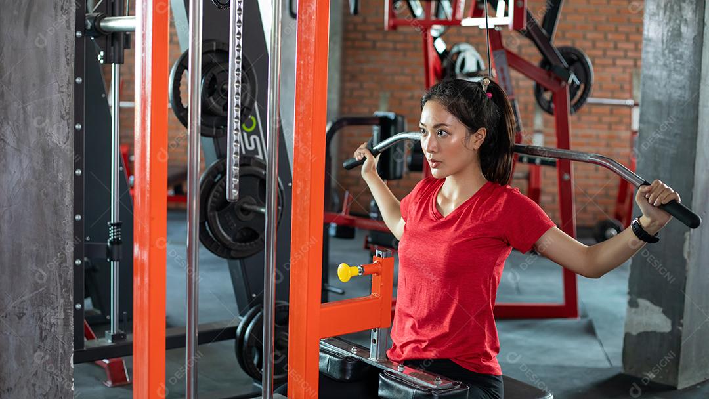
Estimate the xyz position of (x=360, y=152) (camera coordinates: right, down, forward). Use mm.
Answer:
(17, -130, 2088)

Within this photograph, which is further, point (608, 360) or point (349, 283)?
point (349, 283)

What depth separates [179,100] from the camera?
9.12 feet

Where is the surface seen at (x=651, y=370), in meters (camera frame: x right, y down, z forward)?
(1.33, 0.76, 3.35)

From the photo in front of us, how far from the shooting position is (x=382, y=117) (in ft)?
15.1

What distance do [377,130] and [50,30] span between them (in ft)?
9.50

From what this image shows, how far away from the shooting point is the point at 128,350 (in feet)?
9.58

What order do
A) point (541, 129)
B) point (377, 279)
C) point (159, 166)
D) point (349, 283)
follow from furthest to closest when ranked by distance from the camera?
point (541, 129) > point (349, 283) > point (377, 279) > point (159, 166)

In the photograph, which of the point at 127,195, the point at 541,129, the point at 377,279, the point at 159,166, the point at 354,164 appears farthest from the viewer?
the point at 541,129

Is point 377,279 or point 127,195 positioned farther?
point 127,195

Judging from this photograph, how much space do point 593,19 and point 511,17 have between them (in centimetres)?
454

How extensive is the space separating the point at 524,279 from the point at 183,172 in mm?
3581

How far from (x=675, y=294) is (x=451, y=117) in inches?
76.9

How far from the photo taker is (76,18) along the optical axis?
280cm

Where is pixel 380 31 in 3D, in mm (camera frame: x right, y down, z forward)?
(292, -1889, 8461)

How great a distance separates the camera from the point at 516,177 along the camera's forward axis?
7.73 m

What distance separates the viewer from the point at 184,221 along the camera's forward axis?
26.6 feet

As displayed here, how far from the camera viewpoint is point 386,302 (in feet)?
5.89

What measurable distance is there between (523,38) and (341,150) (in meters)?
2.35

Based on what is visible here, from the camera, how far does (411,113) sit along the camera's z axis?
8.48 metres

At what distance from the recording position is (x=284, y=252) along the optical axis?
10.6 feet

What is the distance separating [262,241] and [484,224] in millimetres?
1436
